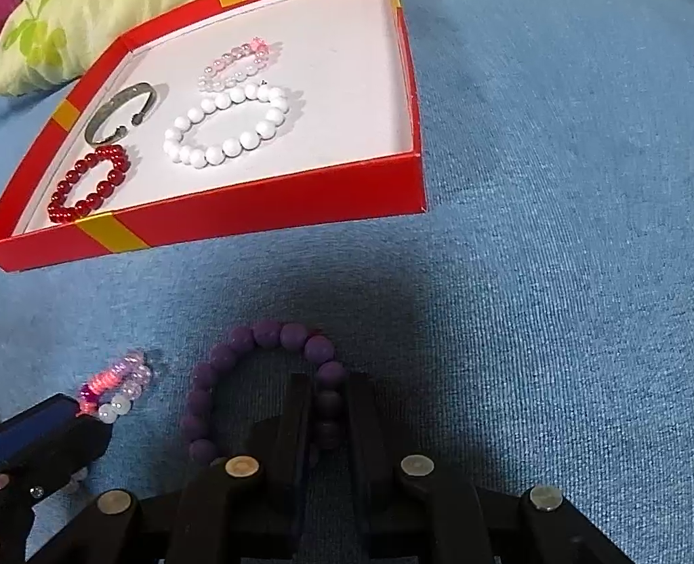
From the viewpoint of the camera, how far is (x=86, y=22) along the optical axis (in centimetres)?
29.9

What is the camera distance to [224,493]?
0.07 m

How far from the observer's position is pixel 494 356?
4.83 inches

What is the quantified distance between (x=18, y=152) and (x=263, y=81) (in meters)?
0.31

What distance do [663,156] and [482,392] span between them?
141 millimetres

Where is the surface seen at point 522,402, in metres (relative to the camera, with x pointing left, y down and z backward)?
(-0.053, 0.036, -0.113)

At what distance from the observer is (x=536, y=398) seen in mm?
113

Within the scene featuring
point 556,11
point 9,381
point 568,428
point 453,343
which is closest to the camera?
point 568,428

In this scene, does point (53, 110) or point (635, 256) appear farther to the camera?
point (53, 110)

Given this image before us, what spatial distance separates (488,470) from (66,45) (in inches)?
19.60

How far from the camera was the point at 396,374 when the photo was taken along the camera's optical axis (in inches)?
4.98

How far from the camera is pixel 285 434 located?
0.09 meters

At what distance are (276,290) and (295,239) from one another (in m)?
0.02

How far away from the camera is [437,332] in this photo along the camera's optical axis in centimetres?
13.1

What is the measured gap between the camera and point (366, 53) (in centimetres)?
21.6

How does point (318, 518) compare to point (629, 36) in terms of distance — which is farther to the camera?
point (629, 36)

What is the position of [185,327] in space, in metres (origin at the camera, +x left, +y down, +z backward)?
(0.063, 0.018, -0.153)

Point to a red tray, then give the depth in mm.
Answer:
(249, 222), 162 mm

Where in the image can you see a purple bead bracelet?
(263, 342)
